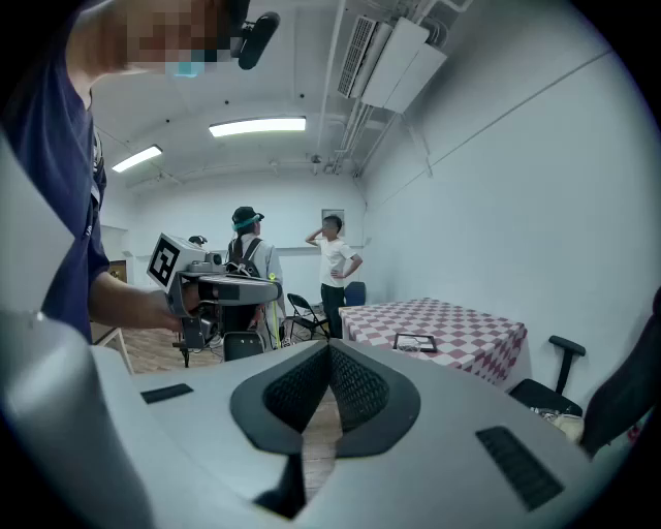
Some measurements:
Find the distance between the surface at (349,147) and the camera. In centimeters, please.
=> 227.0 cm
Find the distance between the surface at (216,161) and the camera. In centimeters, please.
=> 234.1 cm
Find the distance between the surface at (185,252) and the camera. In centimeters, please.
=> 17.3 cm
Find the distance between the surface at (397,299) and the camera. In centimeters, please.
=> 215.8 cm
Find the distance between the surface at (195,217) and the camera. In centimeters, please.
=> 264.2 cm
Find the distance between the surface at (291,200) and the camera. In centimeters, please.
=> 294.5 cm
